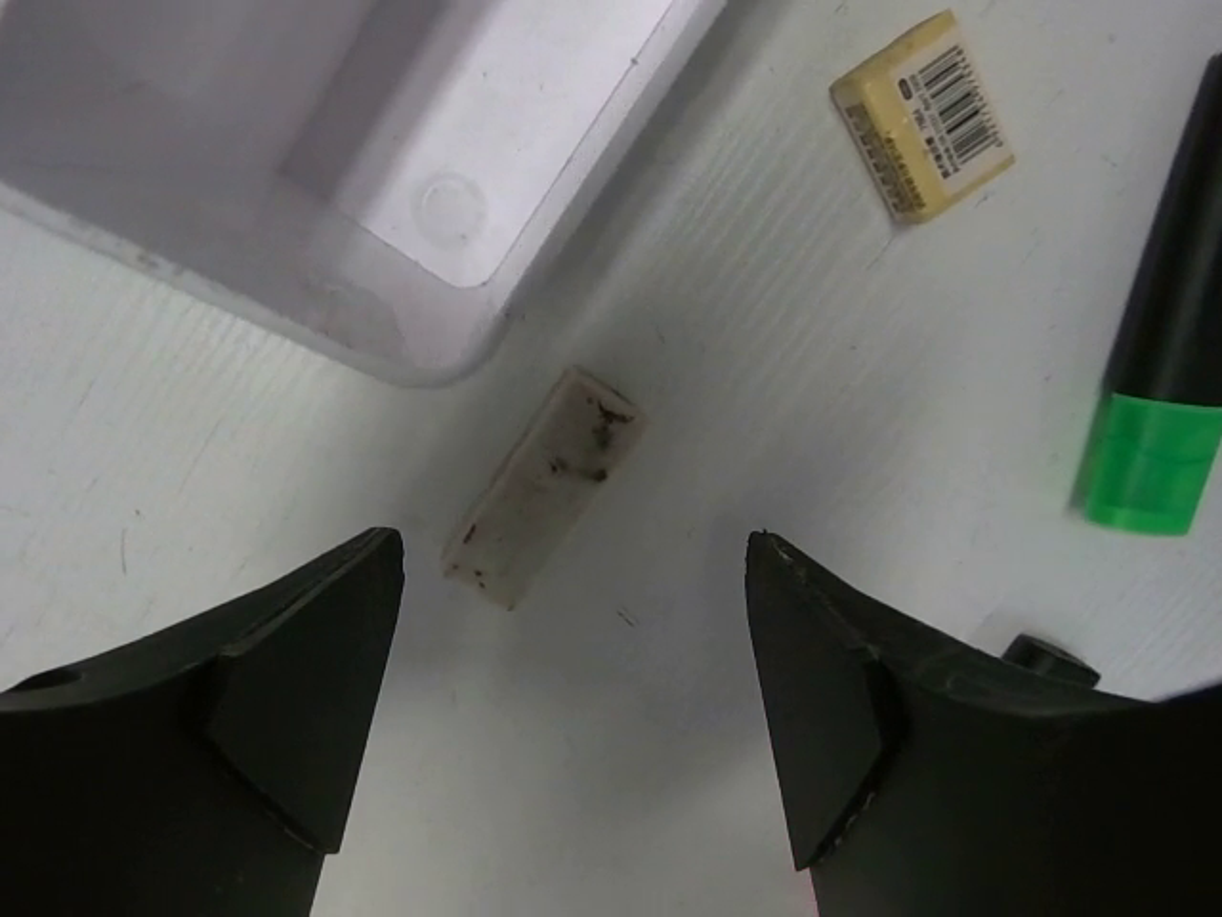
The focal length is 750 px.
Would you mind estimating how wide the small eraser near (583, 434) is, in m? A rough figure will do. 0.02
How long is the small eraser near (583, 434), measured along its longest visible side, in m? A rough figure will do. 0.05
